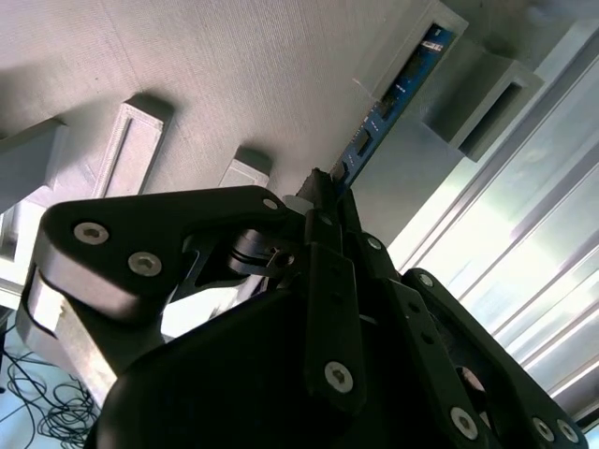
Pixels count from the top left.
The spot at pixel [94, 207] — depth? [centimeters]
8.2 centimeters

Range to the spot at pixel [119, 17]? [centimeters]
13.6 centimeters

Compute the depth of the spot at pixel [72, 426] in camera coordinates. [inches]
58.7 inches

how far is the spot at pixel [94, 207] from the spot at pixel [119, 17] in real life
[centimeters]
9.3 centimeters

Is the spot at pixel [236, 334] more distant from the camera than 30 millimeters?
yes

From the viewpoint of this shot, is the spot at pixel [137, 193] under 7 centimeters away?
no

